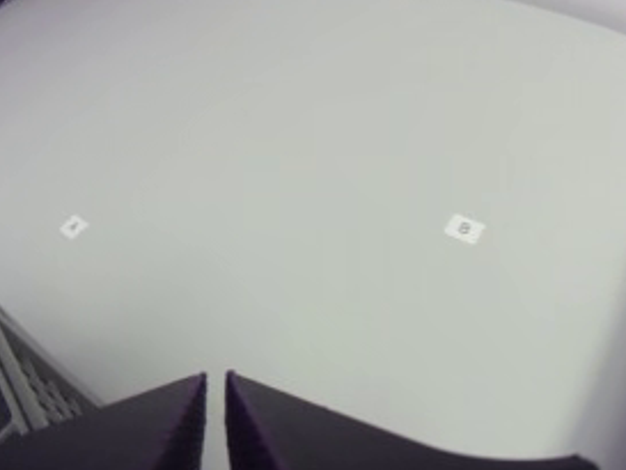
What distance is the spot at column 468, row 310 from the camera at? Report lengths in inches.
9.2 in.
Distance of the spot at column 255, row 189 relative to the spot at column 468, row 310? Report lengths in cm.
14.0 cm.
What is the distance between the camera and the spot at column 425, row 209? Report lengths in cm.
27.4 cm.
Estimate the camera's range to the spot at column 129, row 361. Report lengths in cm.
24.0 cm.
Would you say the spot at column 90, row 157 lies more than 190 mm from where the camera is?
Yes.
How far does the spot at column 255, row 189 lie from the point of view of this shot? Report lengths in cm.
30.1 cm.
